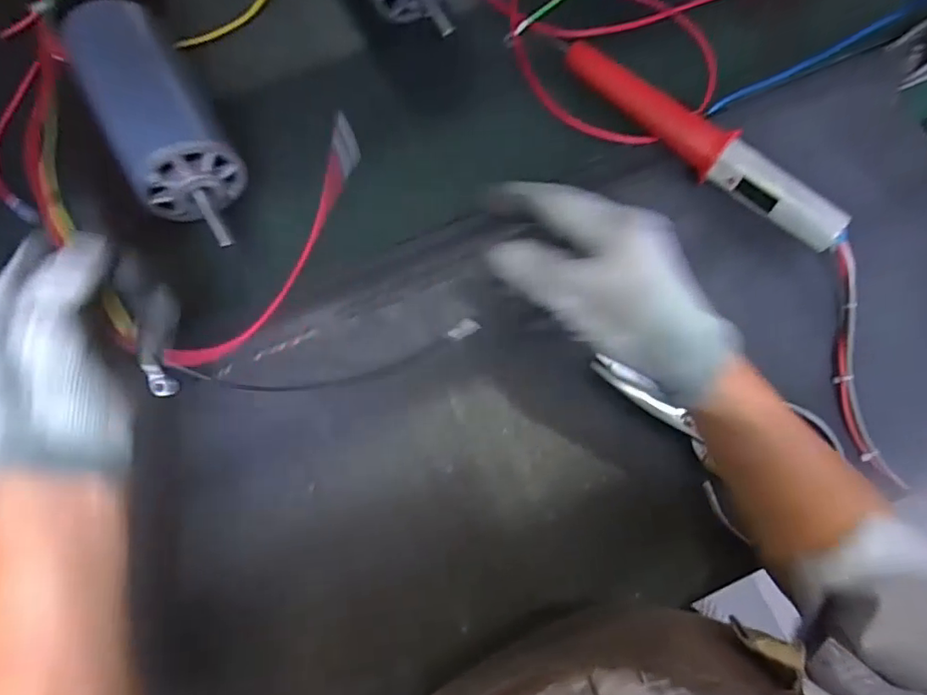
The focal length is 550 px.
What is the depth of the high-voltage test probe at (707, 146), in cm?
43.6
